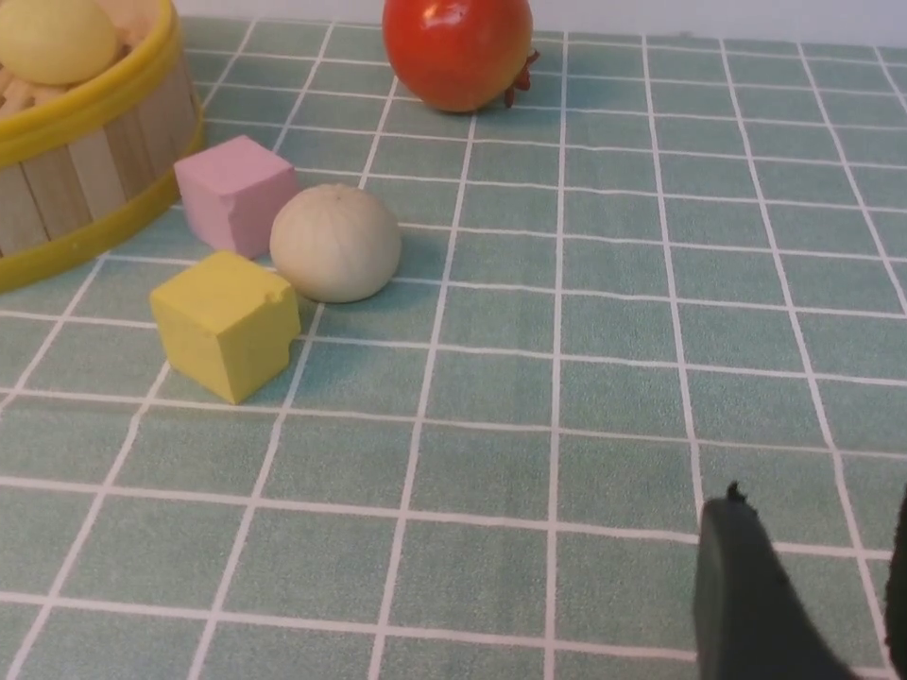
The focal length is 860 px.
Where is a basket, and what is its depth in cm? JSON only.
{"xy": [18, 171], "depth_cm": 33.0}
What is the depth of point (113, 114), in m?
0.352
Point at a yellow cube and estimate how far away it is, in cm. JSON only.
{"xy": [224, 305], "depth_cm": 29.6}
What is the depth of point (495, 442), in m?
0.301
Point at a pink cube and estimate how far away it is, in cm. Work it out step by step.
Location: (236, 180)
Edges: (204, 241), (255, 141)
Size in the image = √((255 - 204)² + (241 - 141)²) = 112 px
Physical size ≈ 4.9 cm
Depth = focal length × physical size / size in the image = 860 × 4.9 / 112 = 37.6 cm
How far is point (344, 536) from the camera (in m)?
0.272
